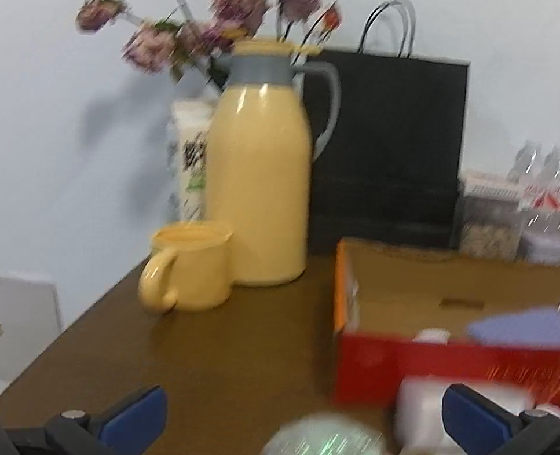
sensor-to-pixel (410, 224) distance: 65.4 centimetres
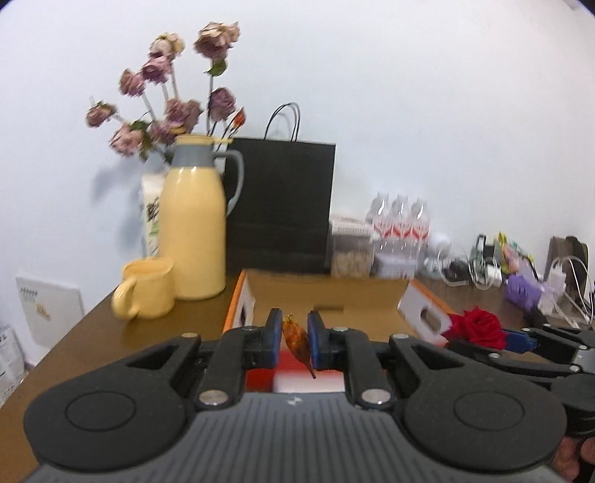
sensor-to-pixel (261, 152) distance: 60.6 centimetres
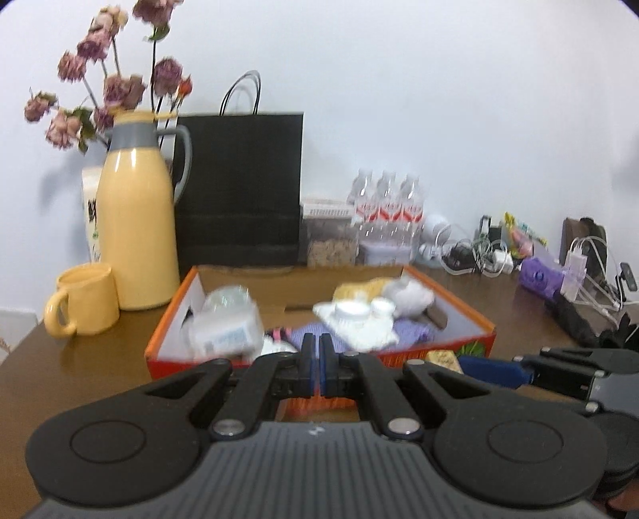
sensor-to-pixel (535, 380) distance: 16.1 centimetres
